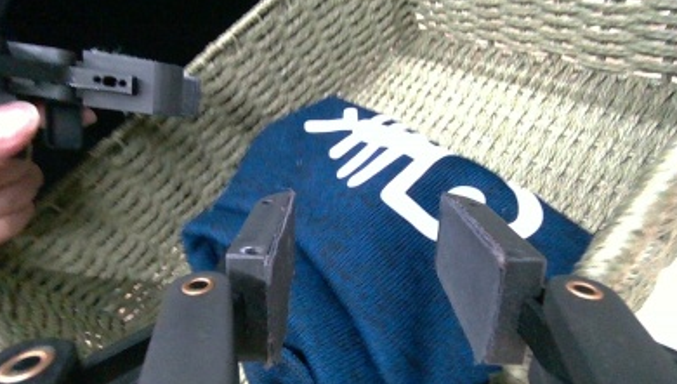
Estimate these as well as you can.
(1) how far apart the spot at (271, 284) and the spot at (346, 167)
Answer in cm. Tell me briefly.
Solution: The direct distance between the spot at (271, 284) and the spot at (346, 167) works out to 15.2cm.
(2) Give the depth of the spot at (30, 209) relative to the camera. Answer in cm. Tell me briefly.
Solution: The distance from the camera to the spot at (30, 209) is 20.7cm.
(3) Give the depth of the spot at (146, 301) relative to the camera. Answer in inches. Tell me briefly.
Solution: From where the picture was taken, the spot at (146, 301) is about 11.3in away.
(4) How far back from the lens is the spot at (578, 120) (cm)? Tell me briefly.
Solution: From the lens, the spot at (578, 120) is about 24.9cm away.
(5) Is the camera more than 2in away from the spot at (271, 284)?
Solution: Yes
